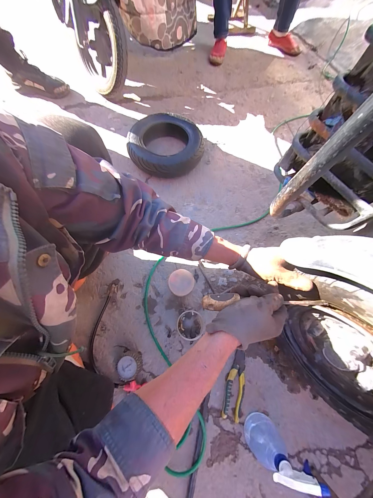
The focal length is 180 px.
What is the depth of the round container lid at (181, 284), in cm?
59.7
